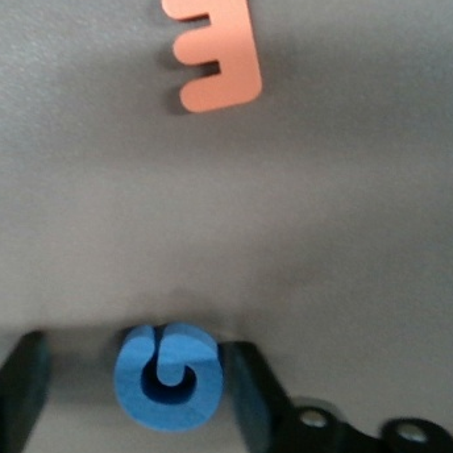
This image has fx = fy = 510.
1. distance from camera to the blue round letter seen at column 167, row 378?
14.4 centimetres
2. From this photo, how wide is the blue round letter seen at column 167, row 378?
3.1 centimetres
